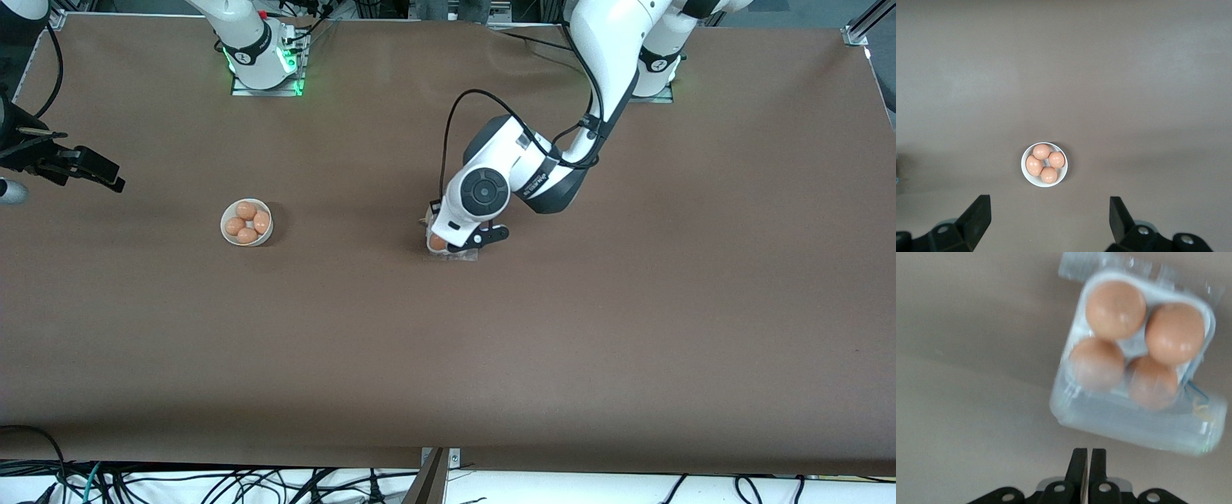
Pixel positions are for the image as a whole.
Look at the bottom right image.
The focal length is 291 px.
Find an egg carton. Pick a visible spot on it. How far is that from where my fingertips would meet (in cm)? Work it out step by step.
Where the fingertips would meet: pixel (1088, 466), depth ≈ 16.4 cm
Egg carton: pixel (1126, 428), depth ≈ 27.2 cm
Ahead = object depth - fingertip depth = 27.2 - 16.4 = 10.8 cm
Right of the fingertips ≈ 2.8 cm
Down from the fingertips ≈ 0.5 cm
Total distance = √(ahead² + right² + down²) = √(10.8² + 2.8² + 0.5²) = 11.2 cm
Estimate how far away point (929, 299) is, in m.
0.239
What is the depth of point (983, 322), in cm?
25.0
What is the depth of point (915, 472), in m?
0.342
